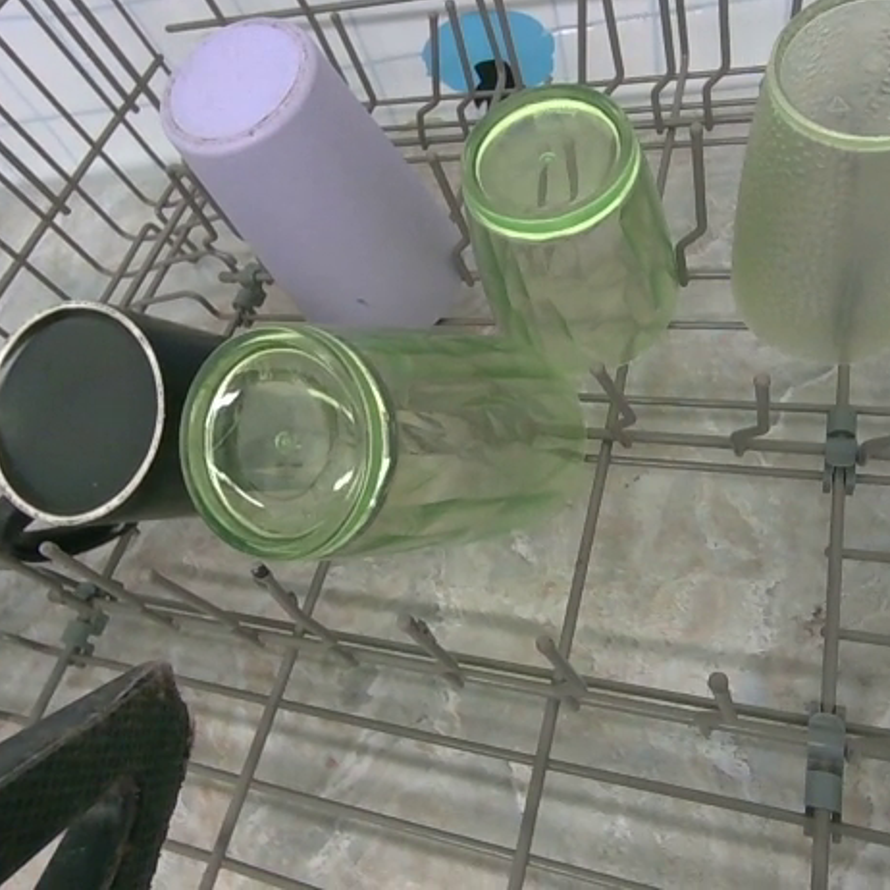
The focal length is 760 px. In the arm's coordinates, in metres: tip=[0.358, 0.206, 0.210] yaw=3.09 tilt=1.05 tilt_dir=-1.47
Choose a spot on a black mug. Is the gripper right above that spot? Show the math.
Black mug: pixel (74, 413)
Spot straight below the gripper: (701, 839)
Error right in the image ~ -0.191 m
Error up in the image ~ 0.125 m
Image right, in the arm's axes = (cos(yaw), sin(yaw)) = (cos(3.09), sin(3.09)) = (-0.999, 0.052)
Image up, in the arm's axes = (-sin(yaw), cos(yaw)) = (-0.052, -0.999)
Move = error right * image right + error up * image up = -0.191 * (-0.999, 0.052) + 0.125 * (-0.052, -0.999) = (0.184, -0.135) m
New position = tip + move = (0.358, 0.206) + (0.184, -0.135) = (0.542, 0.071) m
Distance to move = sqrt(0.184**2 + (-0.135)**2) = 0.228 m
Lined up (within 0.02 m)? 0.228 >= 0.02, so no
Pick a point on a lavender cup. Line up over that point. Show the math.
Lavender cup: pixel (295, 160)
Spot straight below the gripper: (701, 839)
Error right in the image ~ -0.101 m
Error up in the image ~ 0.198 m
Image right, in the arm's axes = (cos(yaw), sin(yaw)) = (cos(3.09), sin(3.09)) = (-0.999, 0.052)
Image up, in the arm's axes = (-sin(yaw), cos(yaw)) = (-0.052, -0.999)
Move = error right * image right + error up * image up = -0.101 * (-0.999, 0.052) + 0.198 * (-0.052, -0.999) = (0.091, -0.203) m
New position = tip + move = (0.358, 0.206) + (0.091, -0.203) = (0.449, 0.003) m
Distance to move = sqrt(0.091**2 + (-0.203)**2) = 0.222 m
Already lined up (within 0.02 m)? 0.222 >= 0.02, so no
